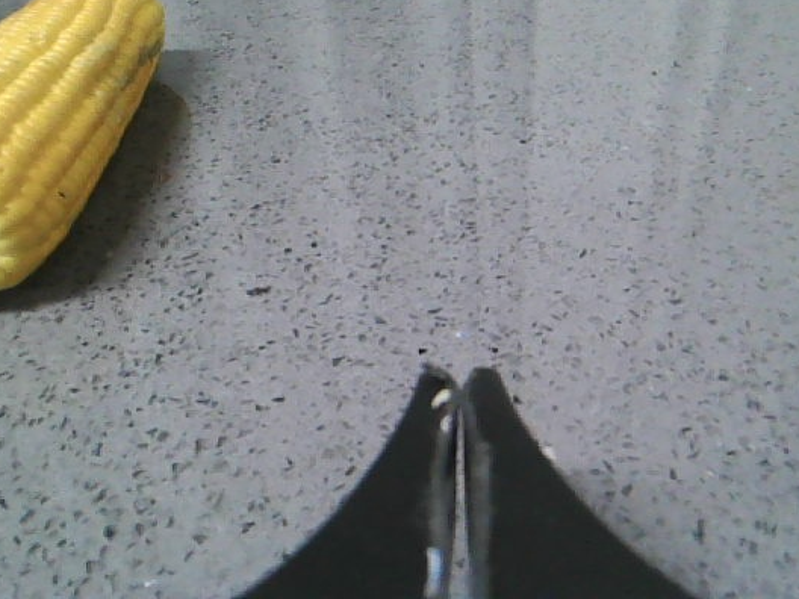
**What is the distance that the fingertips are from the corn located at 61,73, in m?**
About 0.170 metres.

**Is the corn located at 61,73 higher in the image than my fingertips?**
Yes.

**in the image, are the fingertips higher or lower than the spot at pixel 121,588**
Higher.

